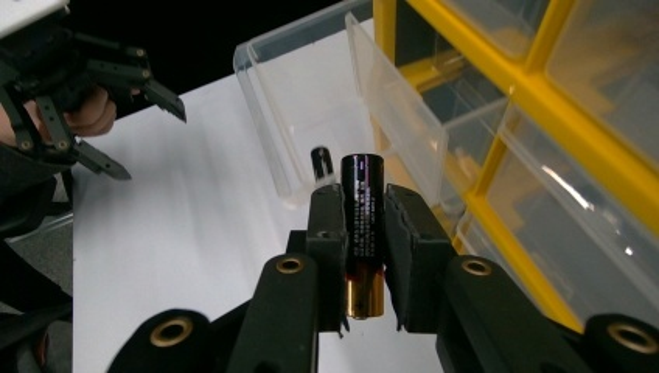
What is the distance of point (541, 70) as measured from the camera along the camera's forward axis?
5.20 inches

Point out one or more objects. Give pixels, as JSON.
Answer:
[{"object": "battery", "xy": [361, 226]}]

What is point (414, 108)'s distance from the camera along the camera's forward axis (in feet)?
0.560

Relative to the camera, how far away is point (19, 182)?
33.4 centimetres

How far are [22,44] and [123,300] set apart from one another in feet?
0.791

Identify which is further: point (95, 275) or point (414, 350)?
point (95, 275)

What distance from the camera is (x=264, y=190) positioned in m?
0.387

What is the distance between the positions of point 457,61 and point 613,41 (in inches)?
6.43

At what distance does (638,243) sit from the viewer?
114 mm

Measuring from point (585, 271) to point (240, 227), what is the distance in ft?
0.991

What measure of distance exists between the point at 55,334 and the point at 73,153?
0.298 metres

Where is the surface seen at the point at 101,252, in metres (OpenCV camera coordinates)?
(-0.254, 0.072, 0.375)

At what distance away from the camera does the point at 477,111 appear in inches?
5.88

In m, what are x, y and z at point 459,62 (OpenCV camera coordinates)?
(0.100, -0.096, 0.258)

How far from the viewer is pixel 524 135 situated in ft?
0.481

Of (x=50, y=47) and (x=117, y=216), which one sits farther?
(x=117, y=216)

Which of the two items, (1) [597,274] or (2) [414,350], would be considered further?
(2) [414,350]

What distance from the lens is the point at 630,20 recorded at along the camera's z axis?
0.098m
